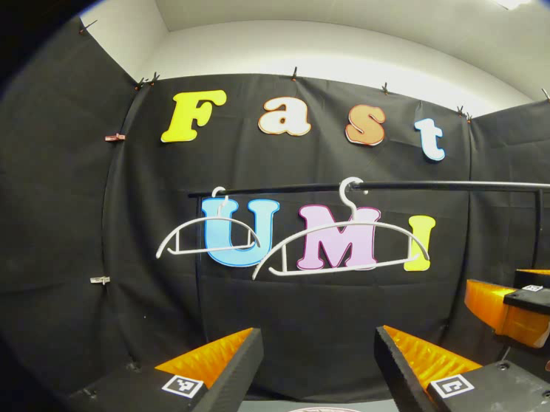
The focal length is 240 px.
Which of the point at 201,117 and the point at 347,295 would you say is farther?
the point at 201,117

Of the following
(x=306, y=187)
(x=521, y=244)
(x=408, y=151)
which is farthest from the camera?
(x=408, y=151)

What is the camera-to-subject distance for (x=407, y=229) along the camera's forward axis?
92.9 cm

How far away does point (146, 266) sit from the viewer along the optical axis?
3.109 feet

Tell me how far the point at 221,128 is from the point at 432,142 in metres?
1.063

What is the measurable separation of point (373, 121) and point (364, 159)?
0.838 ft

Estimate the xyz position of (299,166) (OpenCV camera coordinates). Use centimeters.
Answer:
(10.4, -19.8, 102.1)

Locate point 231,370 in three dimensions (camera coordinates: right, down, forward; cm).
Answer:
(-2.9, 9.8, 9.7)

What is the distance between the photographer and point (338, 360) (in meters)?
0.822

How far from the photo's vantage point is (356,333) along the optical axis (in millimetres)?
838

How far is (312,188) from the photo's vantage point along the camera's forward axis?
0.495m

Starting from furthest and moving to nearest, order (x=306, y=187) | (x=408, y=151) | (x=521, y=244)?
(x=408, y=151) → (x=521, y=244) → (x=306, y=187)

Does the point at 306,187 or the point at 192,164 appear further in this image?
the point at 192,164

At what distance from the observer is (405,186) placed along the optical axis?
0.381 metres

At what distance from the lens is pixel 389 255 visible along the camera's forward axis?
90.7cm

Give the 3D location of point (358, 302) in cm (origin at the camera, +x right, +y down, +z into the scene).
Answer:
(33.8, 45.7, 86.3)

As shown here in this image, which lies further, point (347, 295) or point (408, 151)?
point (408, 151)

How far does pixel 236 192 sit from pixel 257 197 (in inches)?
12.99

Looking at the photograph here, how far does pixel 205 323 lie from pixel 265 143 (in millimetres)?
943

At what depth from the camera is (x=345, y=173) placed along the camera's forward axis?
101.6 centimetres

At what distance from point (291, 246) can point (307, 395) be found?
884mm

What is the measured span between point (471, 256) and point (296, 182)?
977mm

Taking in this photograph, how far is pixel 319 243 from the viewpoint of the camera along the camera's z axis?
0.921 m
